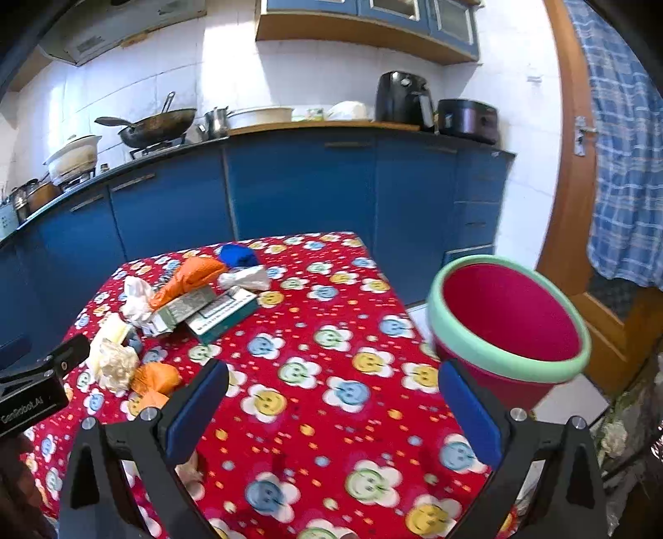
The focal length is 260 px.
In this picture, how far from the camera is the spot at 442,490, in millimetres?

Roughly 127 mm

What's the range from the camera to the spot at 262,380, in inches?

Roughly 8.9 in

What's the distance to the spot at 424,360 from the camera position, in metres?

Roughly 0.237 m

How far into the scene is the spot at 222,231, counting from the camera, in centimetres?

Roughly 69.8 cm

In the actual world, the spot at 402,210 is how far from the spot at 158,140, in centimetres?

Roughly 93.9 cm

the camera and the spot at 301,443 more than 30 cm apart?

No

